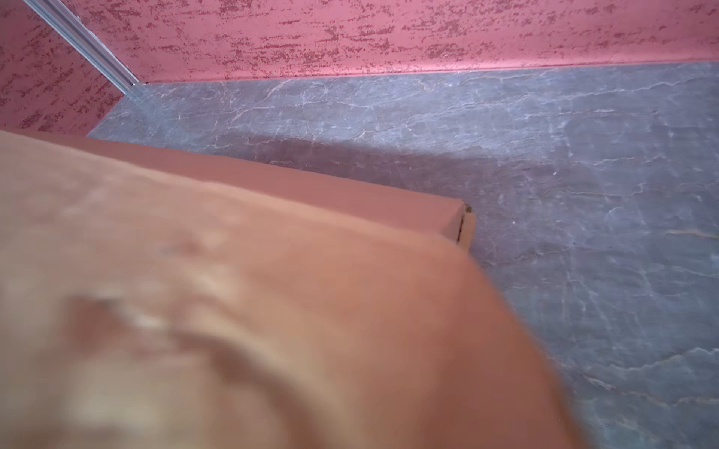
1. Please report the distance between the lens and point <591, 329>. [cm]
17.5 cm.
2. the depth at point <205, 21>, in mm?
424 mm.
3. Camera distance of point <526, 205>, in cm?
22.7 cm.
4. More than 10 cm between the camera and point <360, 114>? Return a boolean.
True
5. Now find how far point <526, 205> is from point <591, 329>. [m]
0.099 m.
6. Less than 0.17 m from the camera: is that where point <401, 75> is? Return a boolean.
False
